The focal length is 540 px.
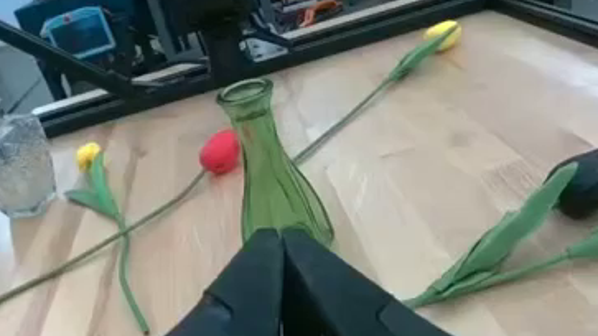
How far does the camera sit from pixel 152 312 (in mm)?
355

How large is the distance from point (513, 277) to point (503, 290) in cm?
1.2

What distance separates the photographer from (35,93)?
160.63 inches

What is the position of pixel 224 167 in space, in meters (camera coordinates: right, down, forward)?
(-0.072, -0.001, 0.502)

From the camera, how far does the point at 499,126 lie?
1.542 feet

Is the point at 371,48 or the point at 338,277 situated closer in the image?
the point at 338,277

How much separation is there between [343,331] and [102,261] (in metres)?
0.400

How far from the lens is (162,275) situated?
39.0cm

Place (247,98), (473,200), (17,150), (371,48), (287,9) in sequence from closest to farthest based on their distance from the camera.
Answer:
(247,98)
(473,200)
(17,150)
(371,48)
(287,9)

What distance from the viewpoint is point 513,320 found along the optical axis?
0.292 meters

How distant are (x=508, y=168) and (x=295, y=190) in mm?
172

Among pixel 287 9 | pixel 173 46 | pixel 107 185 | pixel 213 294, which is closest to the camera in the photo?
pixel 213 294

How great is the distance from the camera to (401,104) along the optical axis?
554mm

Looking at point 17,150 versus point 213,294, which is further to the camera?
point 17,150

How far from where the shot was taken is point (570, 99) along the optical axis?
48.4cm

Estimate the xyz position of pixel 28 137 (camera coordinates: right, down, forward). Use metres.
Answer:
(-0.268, -0.030, 0.496)

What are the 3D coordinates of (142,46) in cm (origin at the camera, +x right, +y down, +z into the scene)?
(-82.9, -64.0, 270.2)

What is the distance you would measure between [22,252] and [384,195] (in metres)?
0.328

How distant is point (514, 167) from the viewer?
0.413 m

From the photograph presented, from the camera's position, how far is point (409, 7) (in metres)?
0.781

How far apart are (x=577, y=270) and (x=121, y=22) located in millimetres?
2550

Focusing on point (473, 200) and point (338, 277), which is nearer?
point (338, 277)

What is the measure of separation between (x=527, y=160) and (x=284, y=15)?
3.135 meters
